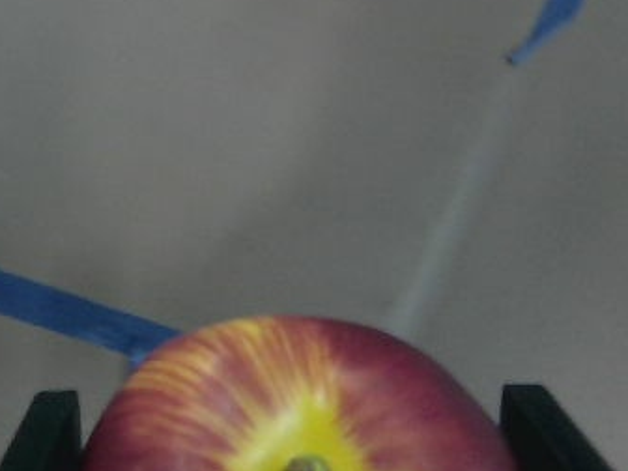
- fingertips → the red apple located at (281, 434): 2.9 cm.
